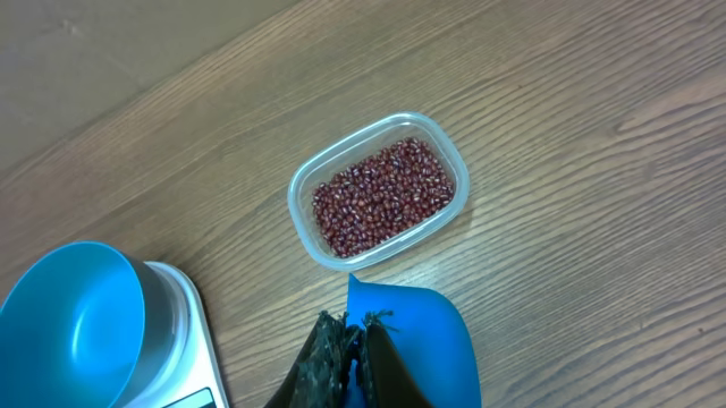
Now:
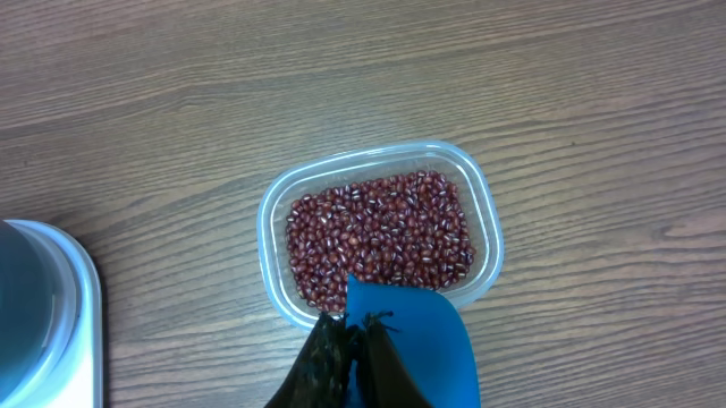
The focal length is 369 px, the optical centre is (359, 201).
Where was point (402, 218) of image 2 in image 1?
[392, 177]
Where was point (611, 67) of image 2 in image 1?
[535, 19]
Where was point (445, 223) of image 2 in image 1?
[425, 171]
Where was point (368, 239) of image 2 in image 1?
[371, 199]
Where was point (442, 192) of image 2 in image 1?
[418, 150]
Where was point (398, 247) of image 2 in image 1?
[395, 197]
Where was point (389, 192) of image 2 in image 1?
[379, 162]
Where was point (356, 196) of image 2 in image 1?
[356, 173]
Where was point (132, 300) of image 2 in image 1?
[222, 300]
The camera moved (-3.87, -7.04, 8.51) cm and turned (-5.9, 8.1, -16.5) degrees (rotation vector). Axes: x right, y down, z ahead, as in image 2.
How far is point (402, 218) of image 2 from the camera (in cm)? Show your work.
Same point in image 1: (392, 177)
Lens distortion: small
Without the rotation = (392, 177) rotated by (5.9, -8.1, 16.5) degrees = (351, 142)
Parallax in y = 142 − 218 = -76 px
Pixels from centre = 142 − 201 = -59 px
Depth = (focal length × move down − pixels from centre × move ahead) ÷ parallax = (369 × (-7.04) − (-59) × 8.51) ÷ (-76) = (-2597.76 − (-502.09)) ÷ (-76) = -2095.67 ÷ (-76) = 27.6 cm
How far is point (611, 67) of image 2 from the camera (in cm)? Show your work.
Same point in image 1: (535, 19)
Lens distortion: small
Without the rotation = (535, 19) rotated by (5.9, -8.1, 16.5) degrees = (530, 34)
Parallax in x = 530 − 611 = -81 px
Pixels from centre = 530 − 359 = 171 px
Depth = (focal length × move right − pixels from centre × move ahead) ÷ parallax = (369 × (-3.87) − 171 × 8.51) ÷ (-81) = (-1428.03 − 1455.21) ÷ (-81) = -2883.24 ÷ (-81) = 35.6 cm
